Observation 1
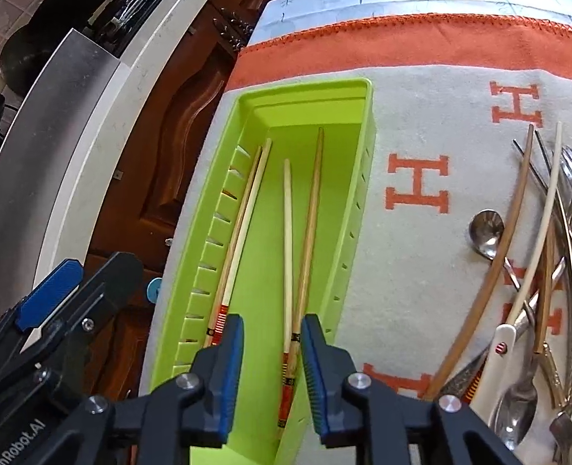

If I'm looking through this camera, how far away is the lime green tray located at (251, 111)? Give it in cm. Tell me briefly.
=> It's 25.3 cm away.
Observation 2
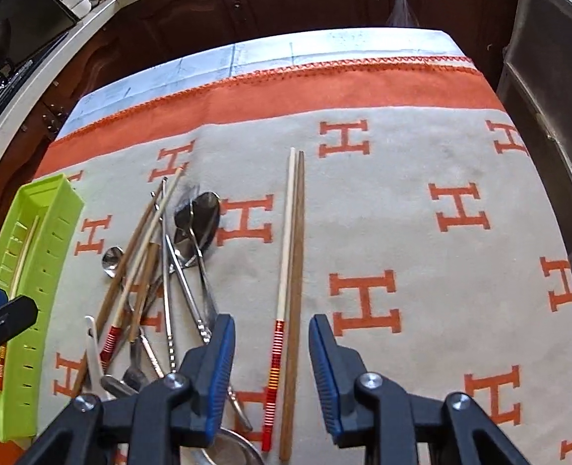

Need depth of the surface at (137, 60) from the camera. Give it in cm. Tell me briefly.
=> Somewhere near 71.7 cm.
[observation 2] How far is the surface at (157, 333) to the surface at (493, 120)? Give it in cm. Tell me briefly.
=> I'd say 37.2 cm.
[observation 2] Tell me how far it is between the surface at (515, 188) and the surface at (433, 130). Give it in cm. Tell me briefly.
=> Estimated: 9.4 cm.
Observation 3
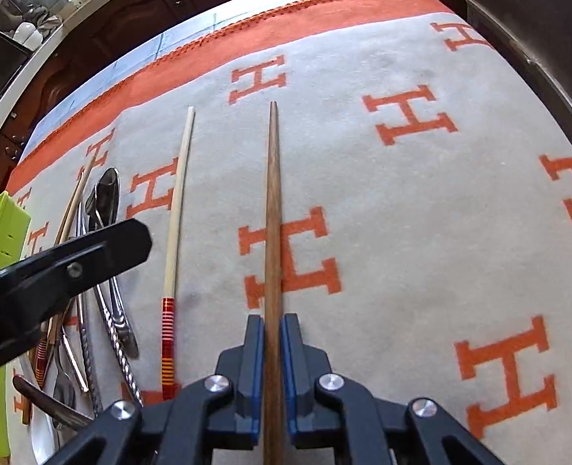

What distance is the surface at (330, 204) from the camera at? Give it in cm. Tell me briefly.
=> Looks like 15.0 cm.
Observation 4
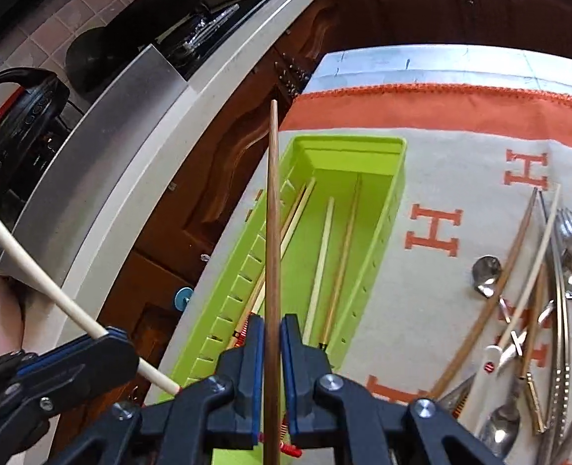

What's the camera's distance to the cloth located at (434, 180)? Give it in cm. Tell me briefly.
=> The depth is 25.5 cm.
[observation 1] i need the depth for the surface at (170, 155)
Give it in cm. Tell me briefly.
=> It's about 38.1 cm away.
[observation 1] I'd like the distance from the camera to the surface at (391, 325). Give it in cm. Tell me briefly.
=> It's about 18.0 cm away.
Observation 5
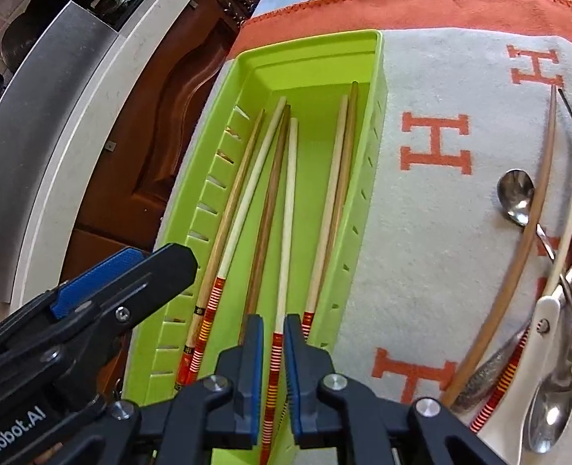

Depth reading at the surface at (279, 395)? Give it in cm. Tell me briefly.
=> The surface at (279, 395) sits about 16.3 cm away.
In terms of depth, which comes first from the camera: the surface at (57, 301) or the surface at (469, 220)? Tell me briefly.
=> the surface at (57, 301)
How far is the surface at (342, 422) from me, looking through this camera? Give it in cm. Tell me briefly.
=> Close to 6.6 cm.
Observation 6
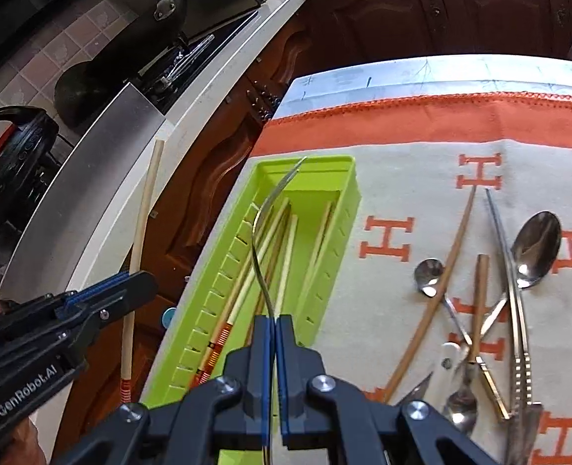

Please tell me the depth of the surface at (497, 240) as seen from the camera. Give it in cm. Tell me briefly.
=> 20.7 cm from the camera.
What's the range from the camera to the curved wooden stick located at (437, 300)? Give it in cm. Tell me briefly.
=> Approximately 20.6 cm.
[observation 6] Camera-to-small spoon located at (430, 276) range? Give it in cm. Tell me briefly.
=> Roughly 21.6 cm.
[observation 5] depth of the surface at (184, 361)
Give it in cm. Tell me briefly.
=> The depth is 19.7 cm.
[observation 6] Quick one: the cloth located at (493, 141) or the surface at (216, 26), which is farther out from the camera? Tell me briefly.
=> That would be the surface at (216, 26).
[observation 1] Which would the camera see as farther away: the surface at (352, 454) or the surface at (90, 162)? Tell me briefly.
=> The surface at (90, 162), it's more distant.
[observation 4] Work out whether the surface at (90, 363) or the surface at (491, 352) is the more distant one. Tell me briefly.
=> The surface at (491, 352) is farther.
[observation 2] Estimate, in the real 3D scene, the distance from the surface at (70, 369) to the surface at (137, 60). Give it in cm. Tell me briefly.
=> Somewhere around 85.2 cm.
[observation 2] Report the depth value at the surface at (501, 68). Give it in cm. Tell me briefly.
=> It's 66.2 cm away.
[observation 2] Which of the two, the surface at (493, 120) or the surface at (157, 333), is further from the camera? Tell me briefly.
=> Farther: the surface at (493, 120)
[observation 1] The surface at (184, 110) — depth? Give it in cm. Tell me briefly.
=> Looks like 38.7 cm.
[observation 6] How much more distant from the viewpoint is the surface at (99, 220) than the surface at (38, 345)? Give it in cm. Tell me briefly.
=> 27.6 cm behind.
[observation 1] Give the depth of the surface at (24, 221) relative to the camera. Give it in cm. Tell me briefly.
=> Roughly 24.0 cm from the viewpoint.
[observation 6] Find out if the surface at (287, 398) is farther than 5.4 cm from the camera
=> yes
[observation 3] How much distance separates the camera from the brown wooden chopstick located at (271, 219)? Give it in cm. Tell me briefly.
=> Maybe 15.2 cm.
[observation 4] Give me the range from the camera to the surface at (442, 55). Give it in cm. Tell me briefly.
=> Its depth is about 34.0 cm.
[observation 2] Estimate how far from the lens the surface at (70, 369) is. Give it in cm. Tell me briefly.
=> Approximately 20.8 cm.
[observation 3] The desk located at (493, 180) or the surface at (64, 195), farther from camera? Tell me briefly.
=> I think the surface at (64, 195).
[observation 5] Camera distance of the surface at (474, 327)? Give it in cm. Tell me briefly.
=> Maybe 13.0 cm.
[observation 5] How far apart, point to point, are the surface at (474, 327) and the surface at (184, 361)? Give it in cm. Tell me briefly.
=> Around 19.0 cm, point to point.
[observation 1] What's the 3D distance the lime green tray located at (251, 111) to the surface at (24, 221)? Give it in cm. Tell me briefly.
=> Estimated: 27.1 cm.
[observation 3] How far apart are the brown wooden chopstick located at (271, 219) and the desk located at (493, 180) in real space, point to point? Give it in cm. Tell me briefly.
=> roughly 11.7 cm
